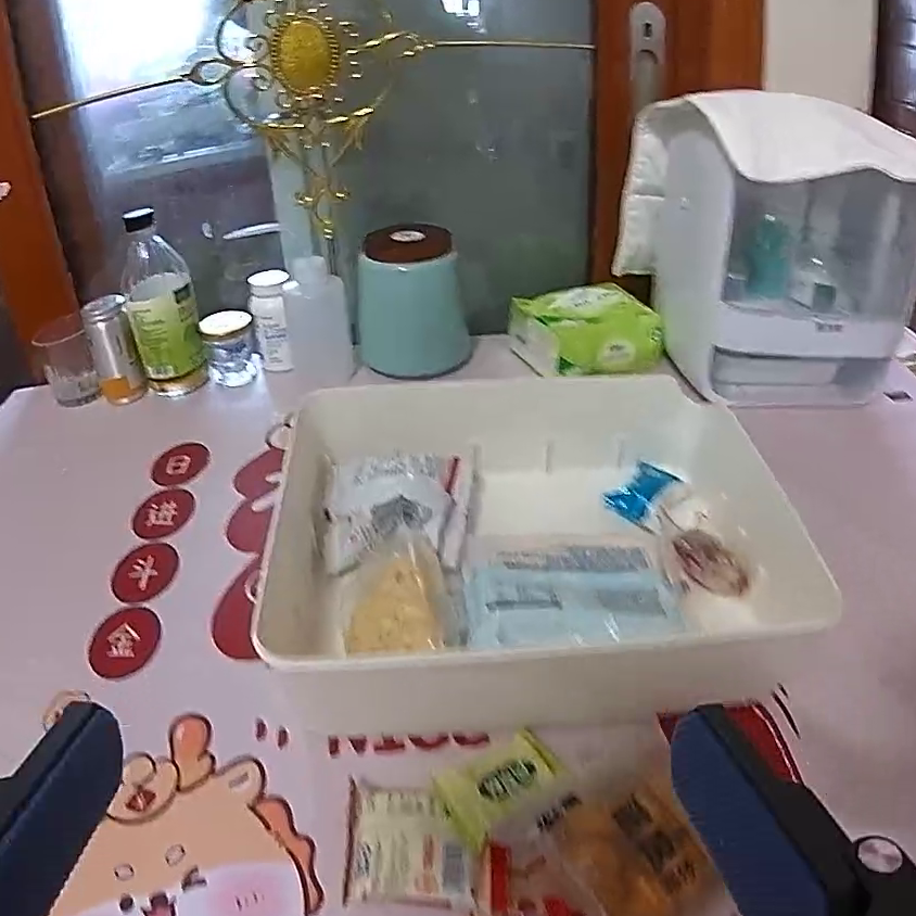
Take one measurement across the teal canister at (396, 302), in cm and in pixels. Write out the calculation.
True span ≈ 10.1 cm
Edge pixels: (357, 304), (461, 299)
Span in the image = √((461 - 357)² + (304 - 299)²) = 104 px
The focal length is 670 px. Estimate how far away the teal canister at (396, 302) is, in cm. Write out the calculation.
Distance = focal length · true span / span in the image = 670 · 10.1 / 104 = 65.1 cm
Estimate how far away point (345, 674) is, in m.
0.314
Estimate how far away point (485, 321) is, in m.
0.761
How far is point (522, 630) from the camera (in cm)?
36.8
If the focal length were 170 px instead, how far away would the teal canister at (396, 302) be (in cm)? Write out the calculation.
Distance = focal length · true span / span in the image = 170 · 10.1 / 104 = 16.5 cm
